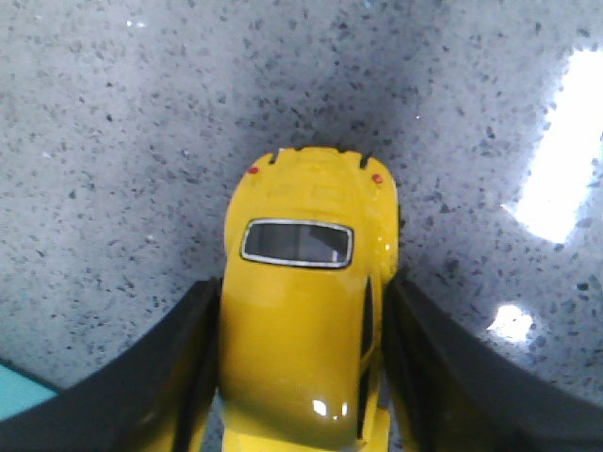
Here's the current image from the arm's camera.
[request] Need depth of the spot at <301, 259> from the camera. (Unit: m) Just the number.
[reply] 0.104
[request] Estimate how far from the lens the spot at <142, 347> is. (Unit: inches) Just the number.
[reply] 3.3
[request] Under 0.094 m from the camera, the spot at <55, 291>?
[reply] no
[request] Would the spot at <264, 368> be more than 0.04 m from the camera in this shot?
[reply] yes
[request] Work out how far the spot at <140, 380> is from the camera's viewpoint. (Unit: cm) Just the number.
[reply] 7.3
